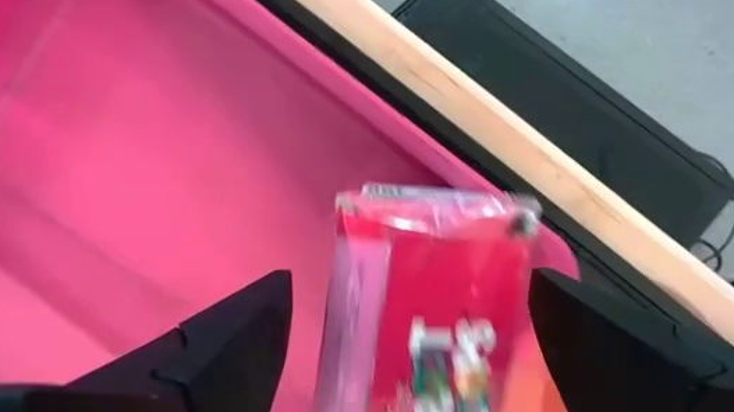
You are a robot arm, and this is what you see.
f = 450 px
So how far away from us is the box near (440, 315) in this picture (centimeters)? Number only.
9.1
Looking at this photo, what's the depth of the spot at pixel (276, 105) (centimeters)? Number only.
21.5
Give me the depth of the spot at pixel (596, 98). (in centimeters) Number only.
54.1
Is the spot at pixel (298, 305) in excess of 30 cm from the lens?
No.
